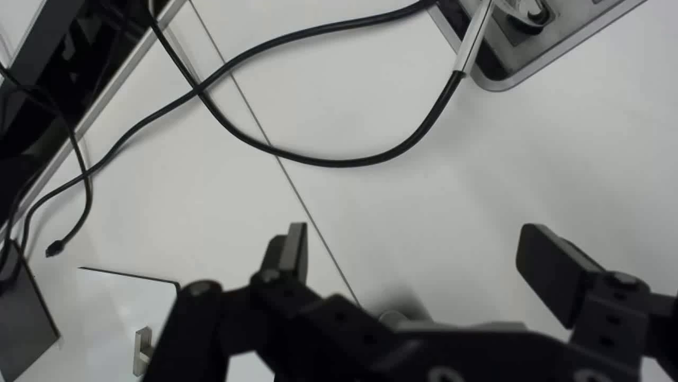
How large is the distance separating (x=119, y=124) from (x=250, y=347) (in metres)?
0.455

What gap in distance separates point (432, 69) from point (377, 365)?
0.851 feet

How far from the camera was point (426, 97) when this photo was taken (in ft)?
0.975

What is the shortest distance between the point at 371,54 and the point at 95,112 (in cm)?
37.8

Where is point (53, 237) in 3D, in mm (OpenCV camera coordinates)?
(-425, 69, 580)

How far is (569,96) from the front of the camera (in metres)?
0.256

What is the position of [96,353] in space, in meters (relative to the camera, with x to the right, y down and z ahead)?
(-0.347, 0.232, 0.558)

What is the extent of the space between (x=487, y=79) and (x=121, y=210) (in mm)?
451

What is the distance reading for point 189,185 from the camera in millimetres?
430

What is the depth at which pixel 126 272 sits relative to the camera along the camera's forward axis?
504 mm

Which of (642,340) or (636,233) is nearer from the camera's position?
(642,340)

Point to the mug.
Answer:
(391, 318)

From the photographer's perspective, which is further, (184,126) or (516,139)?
(184,126)

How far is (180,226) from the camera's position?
0.444m

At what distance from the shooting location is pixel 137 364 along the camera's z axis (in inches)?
18.88

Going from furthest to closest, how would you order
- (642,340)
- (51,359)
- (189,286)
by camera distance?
(51,359) → (189,286) → (642,340)

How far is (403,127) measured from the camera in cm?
30.8

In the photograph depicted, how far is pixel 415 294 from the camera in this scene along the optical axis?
31.9cm
